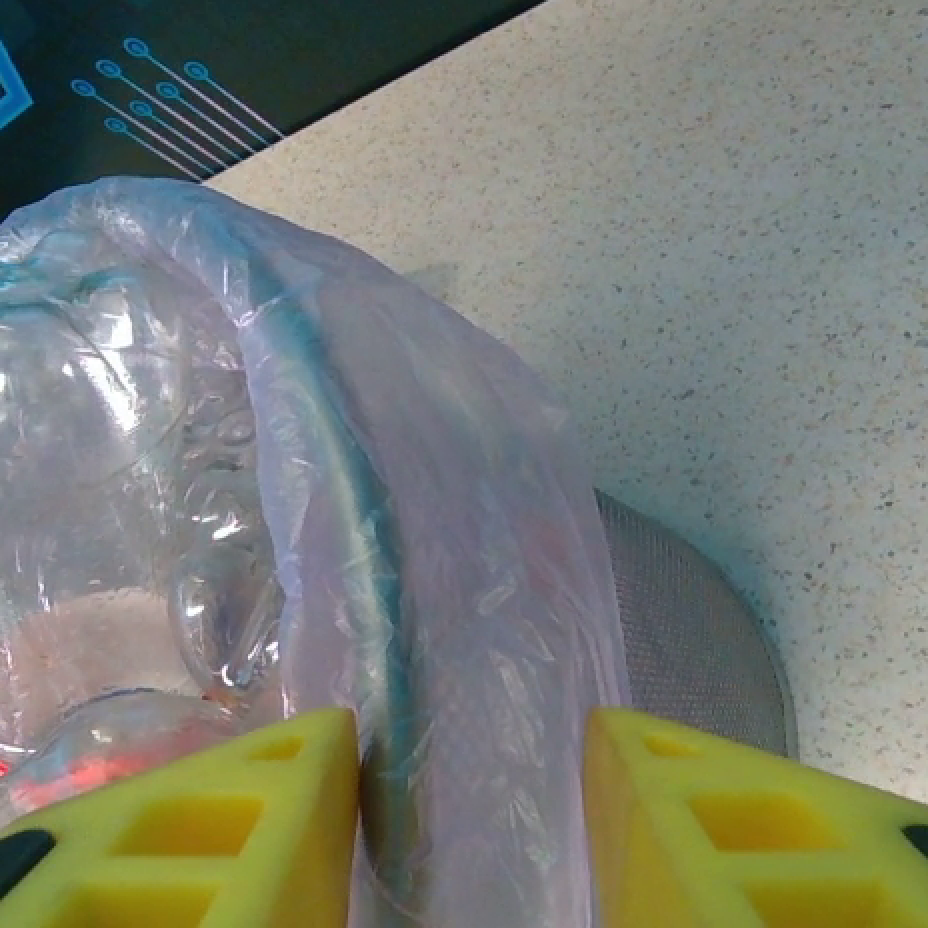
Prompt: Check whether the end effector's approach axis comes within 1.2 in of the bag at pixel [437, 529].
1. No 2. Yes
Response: 2

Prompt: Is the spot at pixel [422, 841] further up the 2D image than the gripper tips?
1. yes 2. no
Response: 2

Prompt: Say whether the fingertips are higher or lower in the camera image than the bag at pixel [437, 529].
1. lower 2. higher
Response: 1

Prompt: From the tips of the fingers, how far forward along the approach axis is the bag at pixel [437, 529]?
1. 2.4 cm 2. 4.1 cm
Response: 1

